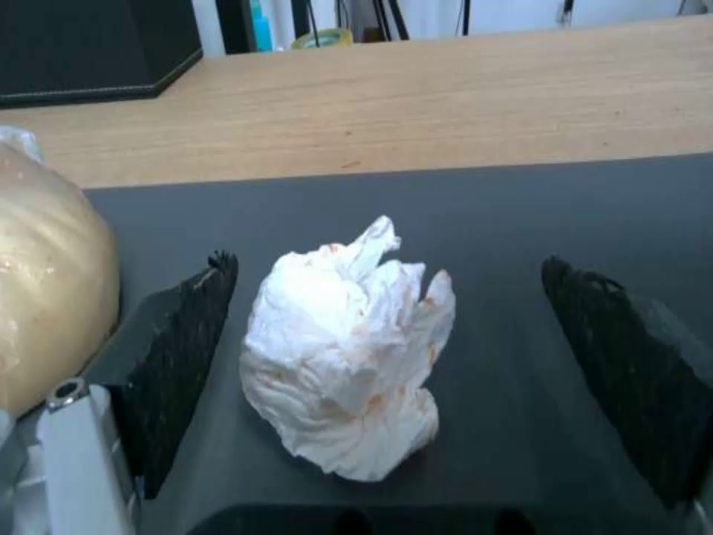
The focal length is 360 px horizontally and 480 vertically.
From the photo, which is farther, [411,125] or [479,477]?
[411,125]

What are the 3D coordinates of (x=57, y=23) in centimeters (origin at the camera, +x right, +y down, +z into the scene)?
(-27.5, -16.7, 33.0)

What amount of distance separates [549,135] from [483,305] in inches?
5.62

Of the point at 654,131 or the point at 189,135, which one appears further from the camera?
the point at 189,135

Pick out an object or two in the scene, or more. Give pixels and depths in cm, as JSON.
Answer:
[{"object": "crumpled tissue", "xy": [344, 357], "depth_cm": 9.2}]

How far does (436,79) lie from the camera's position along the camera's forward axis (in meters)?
0.328

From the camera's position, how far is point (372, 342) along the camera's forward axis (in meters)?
0.094

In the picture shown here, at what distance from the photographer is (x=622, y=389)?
0.087 m

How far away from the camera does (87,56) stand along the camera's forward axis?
1.120 feet

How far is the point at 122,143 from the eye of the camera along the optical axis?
0.283 metres

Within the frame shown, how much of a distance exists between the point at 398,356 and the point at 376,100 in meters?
0.238

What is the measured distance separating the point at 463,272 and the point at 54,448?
5.42 inches

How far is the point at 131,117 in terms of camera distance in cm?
32.4

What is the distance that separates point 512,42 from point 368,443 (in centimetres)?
40.1

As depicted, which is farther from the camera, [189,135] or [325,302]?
[189,135]

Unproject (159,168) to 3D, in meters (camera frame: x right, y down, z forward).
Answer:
(-0.137, -0.051, 0.248)

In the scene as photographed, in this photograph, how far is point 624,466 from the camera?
0.103 metres

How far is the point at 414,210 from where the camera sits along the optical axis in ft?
0.620
